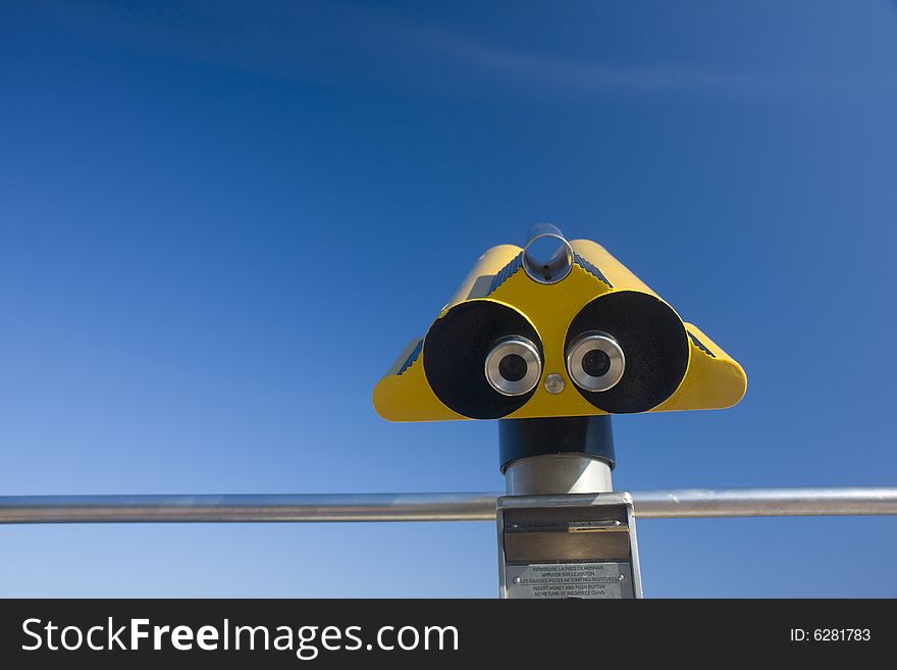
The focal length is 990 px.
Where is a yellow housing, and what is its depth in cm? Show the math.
Location: (553, 338)
Edges: (401, 353), (713, 341)
Size in pixels = √((713 - 401)² + (353 - 341)²) = 312 px
Physical size ≈ 24.7 cm
Distance = focal length × physical size / size in pixels = 990 × 24.7 / 312 = 78.4 cm
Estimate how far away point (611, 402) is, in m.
0.777
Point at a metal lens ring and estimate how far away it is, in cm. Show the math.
Location: (595, 361)
Edges: (582, 333), (608, 389)
Size in pixels = √((608 - 582)² + (389 - 333)²) = 62 px
Physical size ≈ 4.7 cm
Distance = focal length × physical size / size in pixels = 990 × 4.7 / 62 = 75.0 cm
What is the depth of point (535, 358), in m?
0.764
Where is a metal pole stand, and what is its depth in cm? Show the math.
Location: (564, 512)
Edges: (545, 418), (580, 596)
Size in pixels = √((580 - 545)² + (596 - 418)²) = 181 px
Physical size ≈ 14.4 cm
Distance = focal length × physical size / size in pixels = 990 × 14.4 / 181 = 78.8 cm
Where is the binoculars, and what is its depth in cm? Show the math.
Location: (557, 344)
Edges: (407, 347), (716, 344)
Size in pixels = √((716 - 407)² + (347 - 344)²) = 309 px
Physical size ≈ 24.2 cm
Distance = focal length × physical size / size in pixels = 990 × 24.2 / 309 = 77.5 cm
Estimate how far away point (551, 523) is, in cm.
79.0
